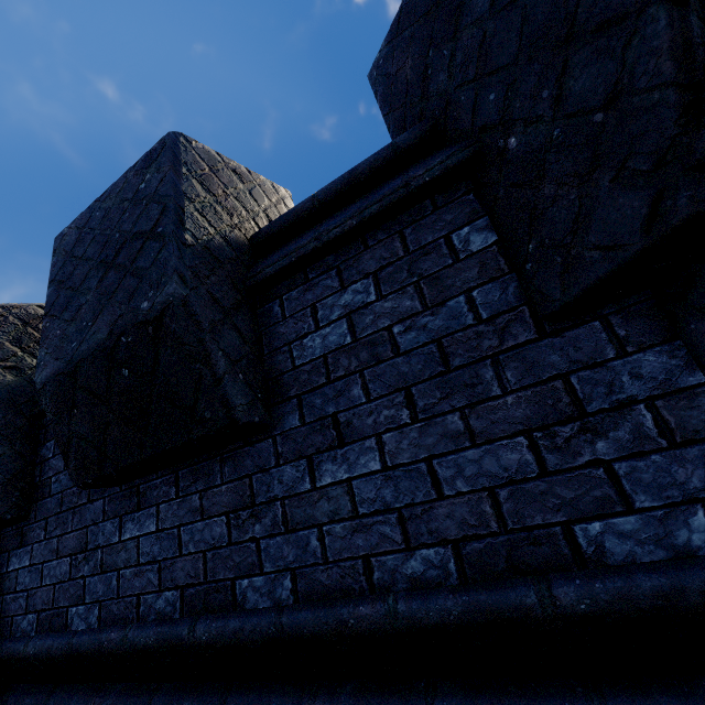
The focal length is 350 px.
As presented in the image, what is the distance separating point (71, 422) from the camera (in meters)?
2.05

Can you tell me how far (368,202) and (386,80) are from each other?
1.11m

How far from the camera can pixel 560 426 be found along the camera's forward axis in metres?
1.21

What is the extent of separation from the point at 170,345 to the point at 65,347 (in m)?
0.87

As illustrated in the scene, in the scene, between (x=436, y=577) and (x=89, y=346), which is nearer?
(x=436, y=577)

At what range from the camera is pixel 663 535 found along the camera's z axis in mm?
1025

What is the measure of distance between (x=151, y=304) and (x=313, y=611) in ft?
5.10

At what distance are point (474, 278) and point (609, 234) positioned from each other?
0.50m

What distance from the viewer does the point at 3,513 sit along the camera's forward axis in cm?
265

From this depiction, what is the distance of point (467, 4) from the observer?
151cm

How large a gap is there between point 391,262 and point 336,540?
128 centimetres

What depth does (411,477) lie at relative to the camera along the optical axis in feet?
4.64

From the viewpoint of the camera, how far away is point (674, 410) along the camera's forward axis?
108 centimetres

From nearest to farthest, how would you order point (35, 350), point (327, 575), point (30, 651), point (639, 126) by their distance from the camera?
point (639, 126)
point (327, 575)
point (30, 651)
point (35, 350)

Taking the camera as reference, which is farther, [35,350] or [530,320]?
[35,350]

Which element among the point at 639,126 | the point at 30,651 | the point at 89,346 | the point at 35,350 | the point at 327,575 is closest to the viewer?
the point at 639,126

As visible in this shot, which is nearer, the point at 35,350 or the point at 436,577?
the point at 436,577

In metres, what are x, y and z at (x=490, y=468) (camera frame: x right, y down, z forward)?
(0.50, 0.42, 1.28)

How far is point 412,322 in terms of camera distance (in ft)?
5.16

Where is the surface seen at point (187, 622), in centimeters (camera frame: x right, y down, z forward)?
(-81, 133, 173)

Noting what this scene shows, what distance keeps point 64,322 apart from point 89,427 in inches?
26.9

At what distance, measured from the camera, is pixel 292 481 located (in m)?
1.68

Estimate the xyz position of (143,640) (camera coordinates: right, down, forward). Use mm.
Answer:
(-1076, 1485, 1817)
